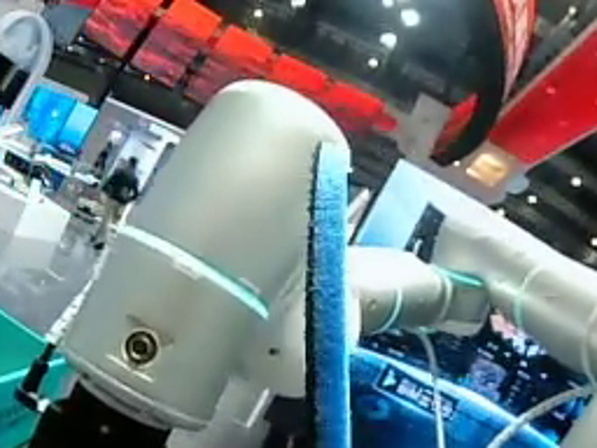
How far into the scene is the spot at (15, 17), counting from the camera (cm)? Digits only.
471
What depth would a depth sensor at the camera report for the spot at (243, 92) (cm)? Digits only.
27
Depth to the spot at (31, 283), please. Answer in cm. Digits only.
395
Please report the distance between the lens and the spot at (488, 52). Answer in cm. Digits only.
489
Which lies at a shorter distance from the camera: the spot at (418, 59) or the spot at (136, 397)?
spot at (136, 397)
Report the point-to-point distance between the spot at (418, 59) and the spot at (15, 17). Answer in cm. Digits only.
513
